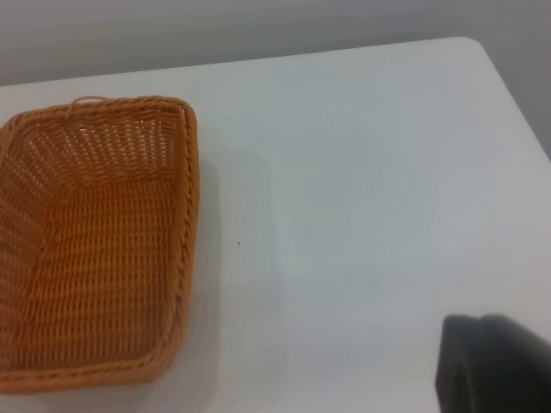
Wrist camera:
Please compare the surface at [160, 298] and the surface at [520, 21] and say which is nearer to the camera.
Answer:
The surface at [160, 298]
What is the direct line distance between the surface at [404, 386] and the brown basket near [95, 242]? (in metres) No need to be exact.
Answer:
0.26 m
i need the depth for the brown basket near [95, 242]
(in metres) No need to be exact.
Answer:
0.43 m
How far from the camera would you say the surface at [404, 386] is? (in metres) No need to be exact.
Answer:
0.34 m
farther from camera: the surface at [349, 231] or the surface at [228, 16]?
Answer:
The surface at [228, 16]
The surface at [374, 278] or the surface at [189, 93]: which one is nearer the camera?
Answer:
The surface at [374, 278]
